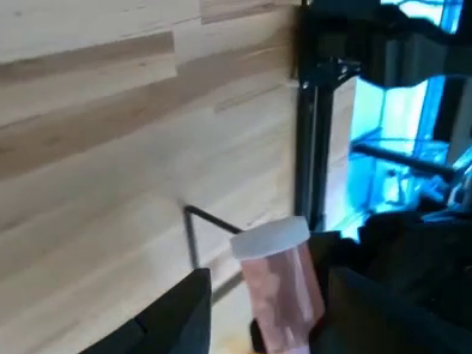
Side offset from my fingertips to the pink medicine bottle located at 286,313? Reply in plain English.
The left/right gap between the gripper fingers and the pink medicine bottle located at 286,313 measures 0.006 meters right.
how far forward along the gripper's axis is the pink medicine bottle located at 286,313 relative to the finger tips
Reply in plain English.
Ignoring sideways offset, the pink medicine bottle located at 286,313 is ahead of the fingertips along the tool axis by 0.023 meters.
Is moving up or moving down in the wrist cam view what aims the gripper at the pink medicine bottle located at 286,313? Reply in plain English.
To aim directly at the pink medicine bottle located at 286,313, the end effector must shift, in its own camera frame, down.
